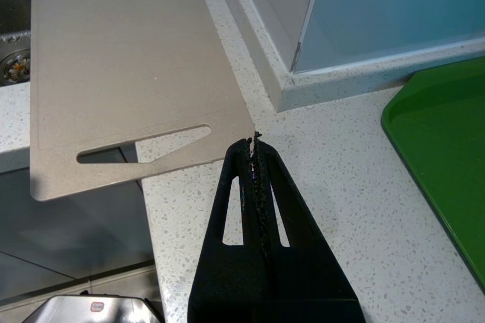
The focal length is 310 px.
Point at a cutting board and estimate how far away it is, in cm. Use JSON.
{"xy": [132, 83], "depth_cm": 39.5}
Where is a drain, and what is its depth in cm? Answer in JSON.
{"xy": [13, 66], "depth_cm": 72.6}
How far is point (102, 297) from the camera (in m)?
0.893
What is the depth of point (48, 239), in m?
0.661
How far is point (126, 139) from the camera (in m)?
0.360
